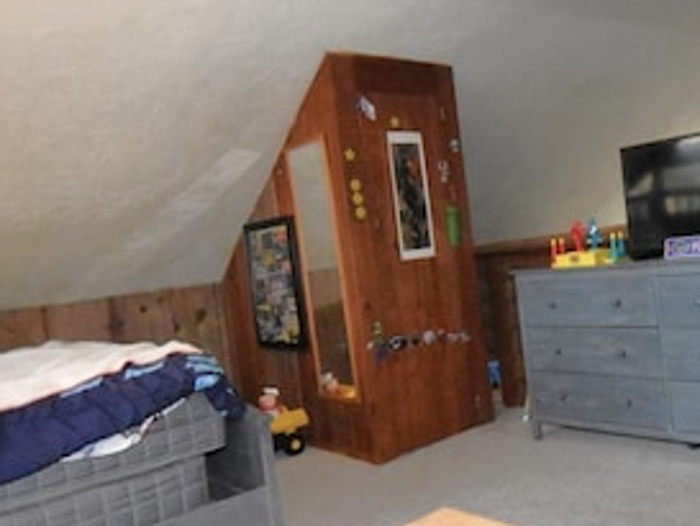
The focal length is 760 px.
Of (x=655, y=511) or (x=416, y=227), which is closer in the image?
(x=655, y=511)

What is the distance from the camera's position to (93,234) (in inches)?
158

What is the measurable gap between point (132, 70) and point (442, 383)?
2148 millimetres

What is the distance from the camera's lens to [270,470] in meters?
2.61

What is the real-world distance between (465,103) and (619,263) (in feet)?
4.68

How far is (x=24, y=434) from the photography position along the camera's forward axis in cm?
223

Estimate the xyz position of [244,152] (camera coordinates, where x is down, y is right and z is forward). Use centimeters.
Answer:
(-56, -52, 397)

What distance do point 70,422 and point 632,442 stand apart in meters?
2.49

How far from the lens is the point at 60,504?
7.49 ft

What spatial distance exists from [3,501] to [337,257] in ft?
6.43

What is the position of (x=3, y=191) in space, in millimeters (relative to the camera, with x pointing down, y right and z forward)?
(-309, -1492, 3488)

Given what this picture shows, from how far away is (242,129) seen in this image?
12.5 feet

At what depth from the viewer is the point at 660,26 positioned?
4.36 metres

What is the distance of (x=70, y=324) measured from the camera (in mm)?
4349

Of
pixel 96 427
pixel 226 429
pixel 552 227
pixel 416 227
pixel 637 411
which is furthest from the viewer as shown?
pixel 552 227

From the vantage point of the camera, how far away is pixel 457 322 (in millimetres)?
4106

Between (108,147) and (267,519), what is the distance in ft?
6.03

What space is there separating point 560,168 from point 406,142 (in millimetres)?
1543

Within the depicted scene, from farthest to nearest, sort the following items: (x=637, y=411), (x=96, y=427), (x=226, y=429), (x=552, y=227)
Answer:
(x=552, y=227) → (x=637, y=411) → (x=226, y=429) → (x=96, y=427)

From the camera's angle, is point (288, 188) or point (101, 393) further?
point (288, 188)

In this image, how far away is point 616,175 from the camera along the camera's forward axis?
5.34 m

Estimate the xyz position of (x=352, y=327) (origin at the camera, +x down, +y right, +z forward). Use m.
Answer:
(0.32, 0.03, 3.79)

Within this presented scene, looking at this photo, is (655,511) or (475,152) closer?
(655,511)
